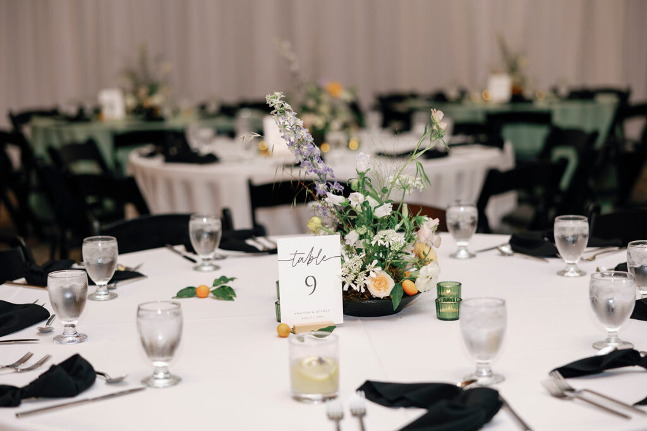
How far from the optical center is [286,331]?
1.45 meters

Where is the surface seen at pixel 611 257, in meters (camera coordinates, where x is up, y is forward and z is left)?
(-0.12, 2.06, -0.82)

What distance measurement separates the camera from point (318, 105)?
4.09m

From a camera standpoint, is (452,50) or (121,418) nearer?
(121,418)

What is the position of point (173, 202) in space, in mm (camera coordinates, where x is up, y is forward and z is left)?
(71, 3869, 802)

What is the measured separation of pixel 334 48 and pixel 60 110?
412 centimetres

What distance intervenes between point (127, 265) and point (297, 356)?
3.64 feet

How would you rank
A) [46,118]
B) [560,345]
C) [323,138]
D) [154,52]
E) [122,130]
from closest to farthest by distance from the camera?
[560,345] < [323,138] < [122,130] < [46,118] < [154,52]

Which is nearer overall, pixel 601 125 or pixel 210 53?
pixel 601 125

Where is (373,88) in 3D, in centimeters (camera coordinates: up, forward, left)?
(190, 1084, -75)

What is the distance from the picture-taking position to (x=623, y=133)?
23.5 ft

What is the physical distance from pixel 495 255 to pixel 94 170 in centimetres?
443

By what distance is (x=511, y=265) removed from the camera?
201 cm

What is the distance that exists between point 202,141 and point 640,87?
8.78m

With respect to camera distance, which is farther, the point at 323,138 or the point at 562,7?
the point at 562,7

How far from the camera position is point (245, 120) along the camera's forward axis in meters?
4.12

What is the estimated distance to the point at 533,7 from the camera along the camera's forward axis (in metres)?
10.7

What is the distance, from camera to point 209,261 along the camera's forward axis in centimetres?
212

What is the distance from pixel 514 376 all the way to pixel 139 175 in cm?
328

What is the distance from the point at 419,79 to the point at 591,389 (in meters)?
10.1

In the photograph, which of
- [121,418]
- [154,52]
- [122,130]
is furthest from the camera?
[154,52]

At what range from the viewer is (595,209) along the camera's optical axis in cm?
252

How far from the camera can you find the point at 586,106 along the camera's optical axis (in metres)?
6.80
